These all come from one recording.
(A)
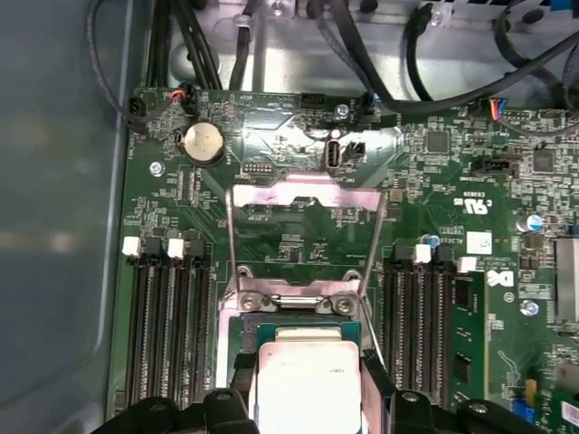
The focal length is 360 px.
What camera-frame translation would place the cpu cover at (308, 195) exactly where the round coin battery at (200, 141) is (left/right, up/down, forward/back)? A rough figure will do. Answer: Left 55 mm, then up 27 mm, then back 5 mm
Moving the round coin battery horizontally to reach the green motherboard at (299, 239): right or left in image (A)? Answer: Right
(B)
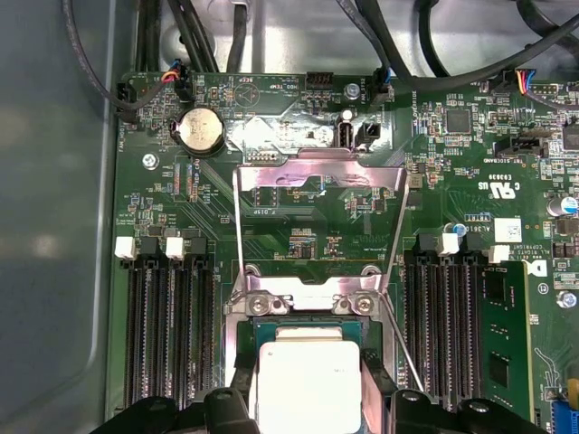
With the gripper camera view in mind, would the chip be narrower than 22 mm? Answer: Yes
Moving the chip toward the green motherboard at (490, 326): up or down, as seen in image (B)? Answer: Down
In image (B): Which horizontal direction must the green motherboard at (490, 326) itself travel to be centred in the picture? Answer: Left
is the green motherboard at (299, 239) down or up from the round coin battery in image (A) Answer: Down
